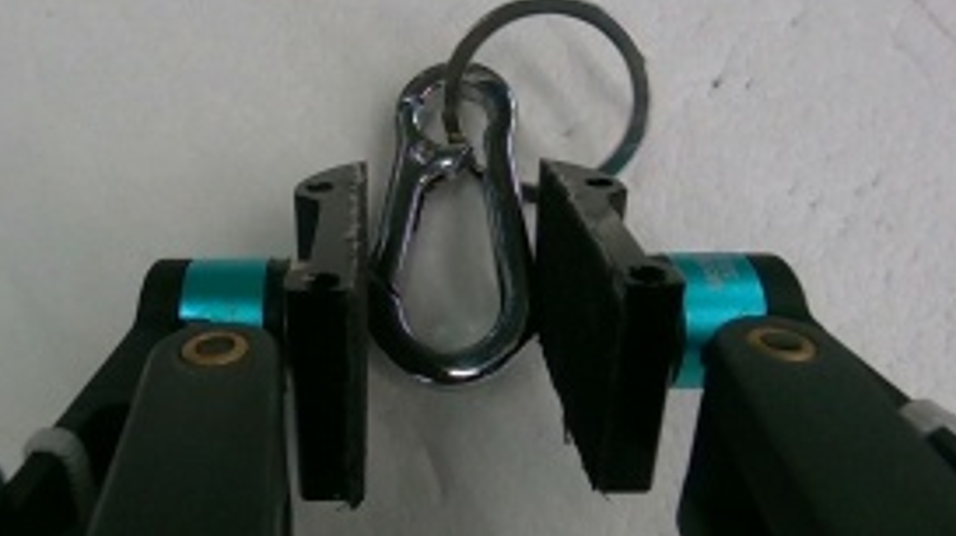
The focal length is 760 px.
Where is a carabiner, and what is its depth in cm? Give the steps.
Position in the image: (432, 162)
Edge pixels: (379, 225), (523, 225)
Span in pixels = 523 - 379 = 144 px
Actual span ≈ 1.9 cm
Depth = focal length · actual span / span in pixels = 760 · 1.9 / 144 = 10.0 cm
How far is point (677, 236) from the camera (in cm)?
11.6
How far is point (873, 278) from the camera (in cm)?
11.8
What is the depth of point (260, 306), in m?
0.084
